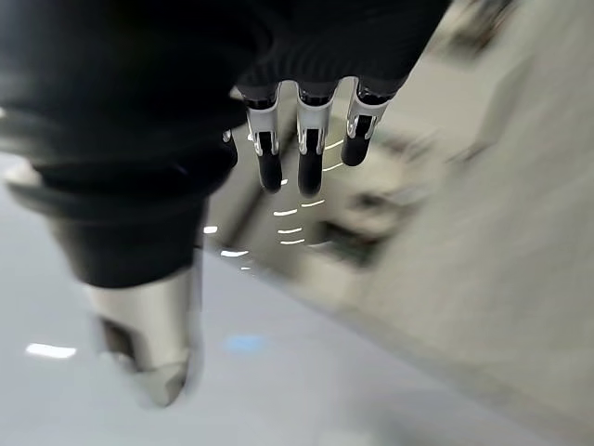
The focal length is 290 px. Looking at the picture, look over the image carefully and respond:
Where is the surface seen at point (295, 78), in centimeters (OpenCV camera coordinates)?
(0.4, -4.1, 7.5)

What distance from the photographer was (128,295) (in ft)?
0.25

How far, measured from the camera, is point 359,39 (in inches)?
2.62

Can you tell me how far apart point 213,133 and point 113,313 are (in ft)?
0.18

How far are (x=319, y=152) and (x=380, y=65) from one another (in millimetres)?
108

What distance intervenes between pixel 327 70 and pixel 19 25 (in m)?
0.06

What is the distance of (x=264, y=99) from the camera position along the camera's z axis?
11.8 centimetres

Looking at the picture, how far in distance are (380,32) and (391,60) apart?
0.01 meters

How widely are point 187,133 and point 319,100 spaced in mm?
106

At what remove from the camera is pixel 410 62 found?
80 mm

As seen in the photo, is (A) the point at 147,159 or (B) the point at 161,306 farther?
(B) the point at 161,306

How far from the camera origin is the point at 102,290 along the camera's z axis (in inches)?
2.73

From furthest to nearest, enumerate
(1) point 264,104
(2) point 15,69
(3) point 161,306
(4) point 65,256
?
(1) point 264,104
(3) point 161,306
(4) point 65,256
(2) point 15,69

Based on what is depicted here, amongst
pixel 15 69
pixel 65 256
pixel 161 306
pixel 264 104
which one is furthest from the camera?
pixel 264 104

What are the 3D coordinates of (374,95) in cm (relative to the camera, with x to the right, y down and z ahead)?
(4.0, -6.2, 12.8)

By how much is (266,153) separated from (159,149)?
140 millimetres

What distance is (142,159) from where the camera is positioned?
49 mm

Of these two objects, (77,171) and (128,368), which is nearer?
(77,171)

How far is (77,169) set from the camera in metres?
0.05

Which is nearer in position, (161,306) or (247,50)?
(247,50)

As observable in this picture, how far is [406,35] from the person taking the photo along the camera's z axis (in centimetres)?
6.7

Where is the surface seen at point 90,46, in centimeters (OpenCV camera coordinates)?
(-2.4, -2.4, 3.7)

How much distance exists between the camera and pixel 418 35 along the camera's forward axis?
68mm
